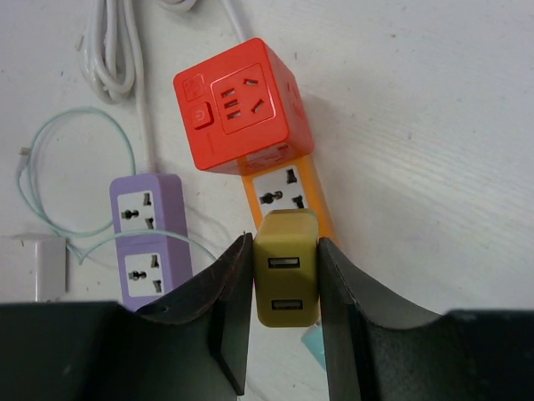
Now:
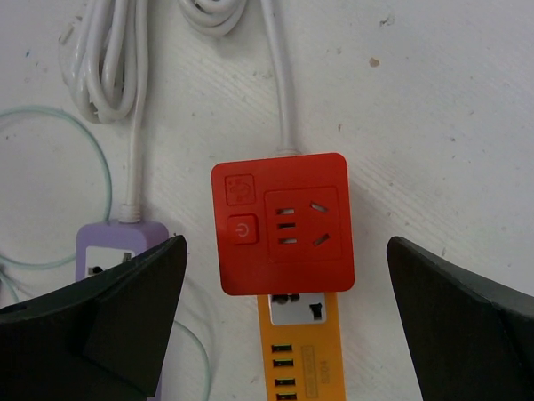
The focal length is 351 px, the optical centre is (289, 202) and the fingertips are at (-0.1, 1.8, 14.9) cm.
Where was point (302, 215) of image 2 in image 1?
[240, 91]
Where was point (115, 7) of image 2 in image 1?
[107, 11]
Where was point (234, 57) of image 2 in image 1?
[204, 27]
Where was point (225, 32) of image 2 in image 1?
[189, 6]
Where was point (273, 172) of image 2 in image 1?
[214, 67]
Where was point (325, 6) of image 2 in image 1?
out of view
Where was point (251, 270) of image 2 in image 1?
[212, 145]
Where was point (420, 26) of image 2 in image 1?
out of view
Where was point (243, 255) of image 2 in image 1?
[204, 135]
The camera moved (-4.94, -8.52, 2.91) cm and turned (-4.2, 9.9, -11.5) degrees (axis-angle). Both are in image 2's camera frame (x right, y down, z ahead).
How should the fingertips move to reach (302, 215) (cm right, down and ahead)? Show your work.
Match in image 1: (240, 91)
Lens distortion: small
With the camera's turn undone = (240, 91) rotated by (4.2, -9.9, 11.5) degrees = (202, 43)
Shift in y = 43 − 215 = -172 px
Pixels from centre = 43 − 202 = -159 px
Depth = (focal length × move down − pixels from centre × move ahead) / shift = (351 × (-8.52) − (-159) × 2.91) / (-172) = (-2990.52 − (-462.69)) / (-172) = -2527.83 / (-172) = 14.7 cm
Right of the camera = (x − centre x) × depth / focal length = (302 − 289) × 14.7 / 351 = 0.5 cm
Down from the camera = (y − centre y) × depth / focal length = (215 − 202) × 14.7 / 351 = 0.5 cm
From the fingertips = (right, down, depth) − fingertips = (0.5, 0.5, 14.7) − (-0.1, 1.8, 14.9) = (0.6, -1.3, -0.2) cm
Is that point where the fingertips would close? maybe
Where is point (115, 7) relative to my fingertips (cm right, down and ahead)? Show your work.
Match in image 1: (107, 11)
Lens distortion: small
With the camera's turn undone = (107, 11) rotated by (4.2, -9.9, 11.5) degrees = (64, -92)
Shift in y = -92 − 7 = -99 px
Pixels from centre = -92 − 202 = -294 px
Depth = (focal length × move down − pixels from centre × move ahead) / shift = (351 × (-8.52) − (-294) × 2.91) / (-99) = (-2990.52 − (-855.54)) / (-99) = -2134.98 / (-99) = 21.6 cm
Right of the camera ≈ -10.9 cm
Down from the camera ≈ -12.3 cm
From the fingertips = (right, down, depth) − fingertips = (-10.9, -12.3, 21.6) − (-0.1, 1.8, 14.9) = (-10.8, -14.1, 6.7) cm
Is that point where the fingertips would close? no
